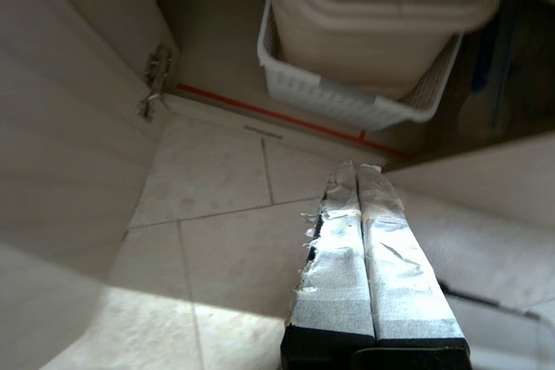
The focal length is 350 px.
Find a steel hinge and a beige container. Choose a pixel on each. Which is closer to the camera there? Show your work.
Steel hinge: pixel (159, 61), depth ≈ 50.2 cm
Beige container: pixel (365, 42), depth ≈ 39.8 cm
Depths: 39.8 < 50.2
Closer to the camera: beige container
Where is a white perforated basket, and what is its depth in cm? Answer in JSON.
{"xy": [298, 86], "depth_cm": 49.3}
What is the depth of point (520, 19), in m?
0.491
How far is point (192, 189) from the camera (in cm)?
67.9
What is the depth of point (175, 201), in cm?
67.2
